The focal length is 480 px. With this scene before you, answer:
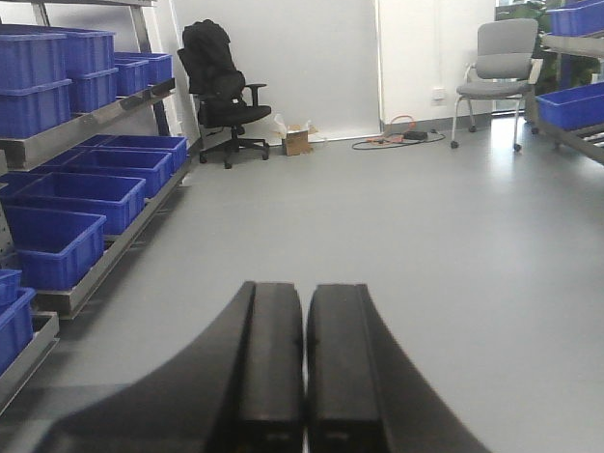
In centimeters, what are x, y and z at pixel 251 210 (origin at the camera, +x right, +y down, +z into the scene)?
(-30.6, -9.9, 286.2)

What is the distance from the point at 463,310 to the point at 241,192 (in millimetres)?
1804

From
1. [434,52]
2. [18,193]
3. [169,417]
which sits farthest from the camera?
[434,52]

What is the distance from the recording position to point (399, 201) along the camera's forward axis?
2.748m

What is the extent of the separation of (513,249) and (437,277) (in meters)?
0.414

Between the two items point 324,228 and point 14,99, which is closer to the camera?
point 14,99

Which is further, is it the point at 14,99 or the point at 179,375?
the point at 14,99

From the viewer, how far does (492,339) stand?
158.9cm

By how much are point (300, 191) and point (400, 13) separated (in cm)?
172.7

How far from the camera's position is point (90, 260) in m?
1.818

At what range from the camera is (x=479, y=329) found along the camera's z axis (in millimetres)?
1642

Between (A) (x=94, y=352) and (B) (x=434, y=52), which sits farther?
(B) (x=434, y=52)

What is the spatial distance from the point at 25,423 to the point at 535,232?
7.007 ft

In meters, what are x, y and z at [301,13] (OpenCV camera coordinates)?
(-0.004, -1.684, 3.701)

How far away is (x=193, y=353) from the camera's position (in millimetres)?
86

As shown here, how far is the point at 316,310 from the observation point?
101mm

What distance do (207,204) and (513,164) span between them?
197.4cm

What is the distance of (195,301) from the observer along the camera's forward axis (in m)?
1.962

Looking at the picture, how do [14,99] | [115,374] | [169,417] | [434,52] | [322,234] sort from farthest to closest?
[434,52]
[322,234]
[115,374]
[14,99]
[169,417]

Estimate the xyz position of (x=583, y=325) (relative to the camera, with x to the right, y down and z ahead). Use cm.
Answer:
(92.1, 32.4, 161.7)

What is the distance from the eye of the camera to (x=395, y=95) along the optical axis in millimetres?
3874

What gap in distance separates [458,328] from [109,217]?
1.518 meters

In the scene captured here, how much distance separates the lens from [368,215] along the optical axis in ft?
8.515
